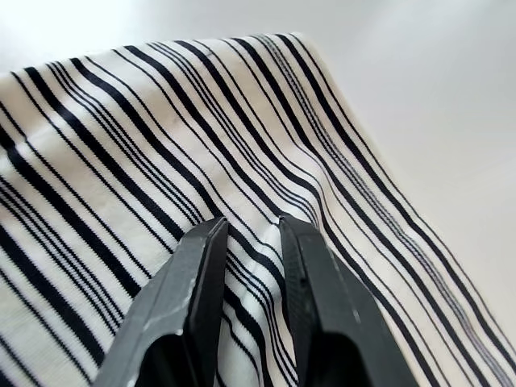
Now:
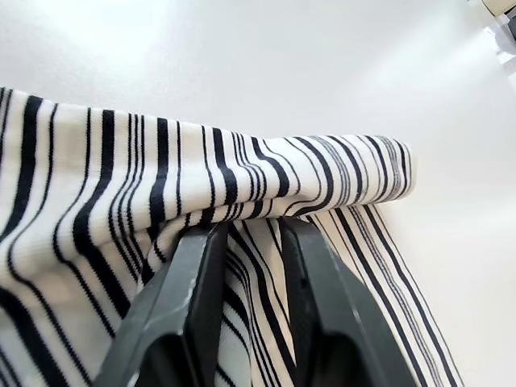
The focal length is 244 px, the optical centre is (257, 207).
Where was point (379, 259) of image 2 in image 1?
[367, 219]
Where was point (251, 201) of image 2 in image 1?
moved
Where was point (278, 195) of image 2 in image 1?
moved
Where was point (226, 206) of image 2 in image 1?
moved
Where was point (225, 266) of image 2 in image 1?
on the gripper
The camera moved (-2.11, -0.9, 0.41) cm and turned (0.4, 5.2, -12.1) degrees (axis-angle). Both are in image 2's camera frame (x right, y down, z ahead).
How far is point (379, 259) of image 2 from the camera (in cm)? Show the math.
In image 1: (367, 219)
Lens distortion: small
Corrected for the turn = (367, 219) rotated by (-0.4, -5.2, 12.1) degrees = (337, 240)
Disparity in x = 337 - 379 = -42 px
Pixels from centre = 337 - 257 = 80 px
Depth = (focal length * move right - pixels from centre * move ahead) / disparity = (244 * (-2.11) - 80 * 0.41) / (-42) = (-514.84 - 32.8) / (-42) = -547.64 / (-42) = 13.0 cm
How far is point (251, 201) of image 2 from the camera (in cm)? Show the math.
In image 1: it moved, so can't triangulate
Depth: about 8.8 cm
